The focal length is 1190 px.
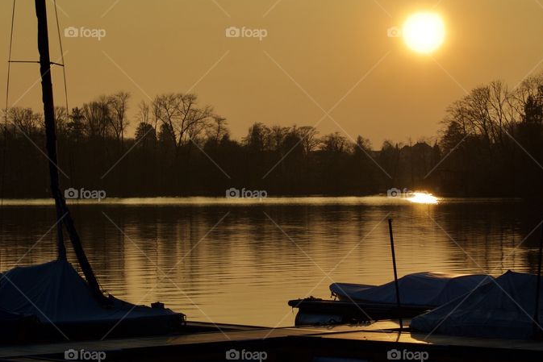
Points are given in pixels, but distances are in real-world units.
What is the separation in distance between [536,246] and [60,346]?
54.8 metres

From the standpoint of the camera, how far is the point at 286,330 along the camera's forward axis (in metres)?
28.5

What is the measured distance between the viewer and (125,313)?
2845 centimetres

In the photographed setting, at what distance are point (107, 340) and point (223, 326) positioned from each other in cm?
406

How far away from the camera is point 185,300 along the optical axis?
43.5m

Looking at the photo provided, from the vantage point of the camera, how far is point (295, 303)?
119 ft

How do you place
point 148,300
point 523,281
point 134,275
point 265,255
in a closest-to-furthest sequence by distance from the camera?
point 523,281
point 148,300
point 134,275
point 265,255

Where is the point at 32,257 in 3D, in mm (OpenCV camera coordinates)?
(-13237, 4245, 65247)

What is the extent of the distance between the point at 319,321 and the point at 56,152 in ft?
30.9

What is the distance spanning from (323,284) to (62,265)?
75.9ft

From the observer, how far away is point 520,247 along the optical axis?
75.6 meters

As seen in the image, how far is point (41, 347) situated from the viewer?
25.6 meters

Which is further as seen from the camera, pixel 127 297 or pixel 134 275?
pixel 134 275

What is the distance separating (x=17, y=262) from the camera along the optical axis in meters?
61.6

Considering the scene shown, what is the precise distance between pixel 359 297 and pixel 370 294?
0.35 m

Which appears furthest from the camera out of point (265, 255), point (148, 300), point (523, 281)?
point (265, 255)

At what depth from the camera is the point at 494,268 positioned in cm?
5772

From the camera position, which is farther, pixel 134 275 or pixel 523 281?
pixel 134 275

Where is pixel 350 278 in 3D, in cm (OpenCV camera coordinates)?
(358, 442, 5368)

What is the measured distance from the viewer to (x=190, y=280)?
51.5 meters

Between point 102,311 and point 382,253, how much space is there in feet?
148

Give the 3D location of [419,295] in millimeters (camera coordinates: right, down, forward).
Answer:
(4275, 3302, 34250)
